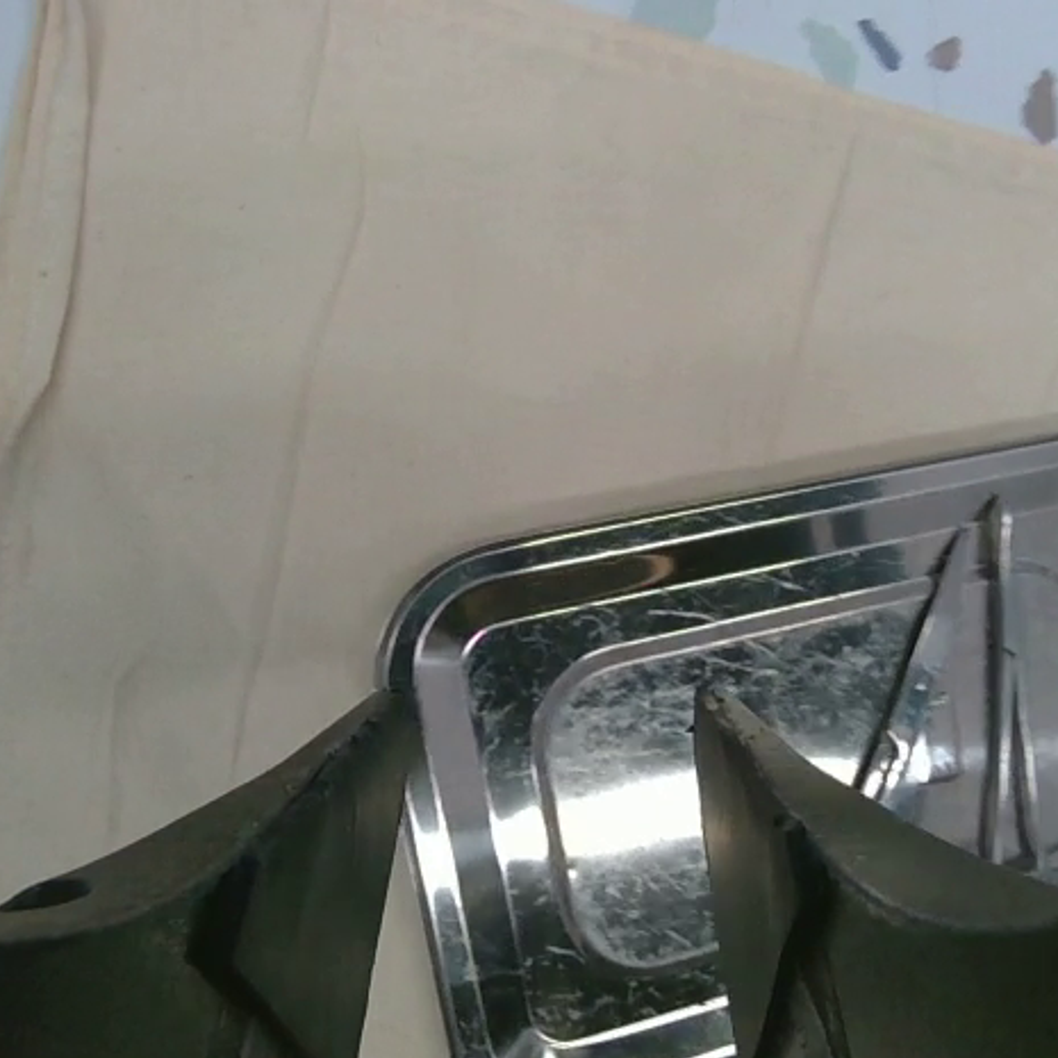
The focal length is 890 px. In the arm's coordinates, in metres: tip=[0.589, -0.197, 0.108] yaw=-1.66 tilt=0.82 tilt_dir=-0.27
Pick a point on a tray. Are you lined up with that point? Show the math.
Tray: at (554, 654)
Where the gripper would land if lowered vertically: (504, 634)
Offset right in the picture ≈ 0.013 m
Offset up in the picture ≈ -0.005 m
Picture right, in the arm's axes = (cos(yaw), sin(yaw)) = (cos(-1.66), sin(-1.66)) = (-0.089, -0.996)
Picture up, in the arm's axes = (-sin(yaw), cos(yaw)) = (0.996, -0.089)
Move = offset right × picture right + offset up × picture up = 0.013 × (-0.089, -0.996) + (-0.005) × (0.996, -0.089) = (-0.006, -0.013) m
Goal = tip + move = (0.589, -0.197) + (-0.006, -0.013) = (0.583, -0.210) m
Length of the move = √((-0.006)² + (-0.013)²) = 0.014 m
Lined up (within 0.02 m)? 0.014 < 0.02, so yes
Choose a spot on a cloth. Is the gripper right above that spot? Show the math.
Cloth: at (367, 290)
Where the gripper would land if lowered vertically: (504, 634)
Offset right in the picture ≈ -0.034 m
Offset up in the picture ≈ 0.086 m
Picture right, in the arm's axes = (cos(yaw), sin(yaw)) = (cos(-1.66), sin(-1.66)) = (-0.089, -0.996)
Picture up, in the arm's axes = (-sin(yaw), cos(yaw)) = (0.996, -0.089)
Move = offset right × picture right + offset up × picture up = -0.034 × (-0.089, -0.996) + 0.086 × (0.996, -0.089) = (0.089, 0.026) m
Goal = tip + move = (0.589, -0.197) + (0.089, 0.026) = (0.678, -0.171) m
Length of the move = √(0.089² + 0.026²) = 0.093 m
Lined up (within 0.02 m)? 0.093 ≥ 0.02, so no
